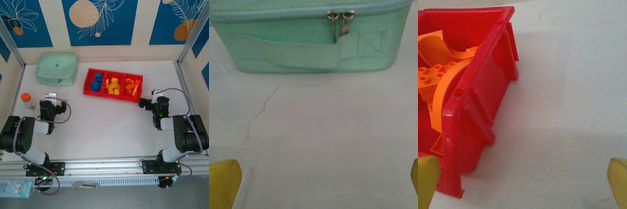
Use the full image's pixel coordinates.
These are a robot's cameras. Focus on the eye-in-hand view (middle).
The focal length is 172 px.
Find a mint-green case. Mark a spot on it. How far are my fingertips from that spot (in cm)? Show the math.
Where the fingertips would meet: at (325, 168), depth ≈ 9.4 cm
Mint-green case: at (309, 39), depth ≈ 19.7 cm
Ahead = object depth - fingertip depth = 19.7 - 9.4 = 10.3 cm
Right of the fingertips ≈ -1.7 cm
Down from the fingertips ≈ -10.9 cm
Total distance = sqrt(ahead^2 + right^2 + down^2) = sqrt(10.3^2 + (-1.7)^2 + (-10.9)^2) = 15.1 cm
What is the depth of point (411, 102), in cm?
19.1
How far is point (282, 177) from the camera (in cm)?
15.2
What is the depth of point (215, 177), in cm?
7.5
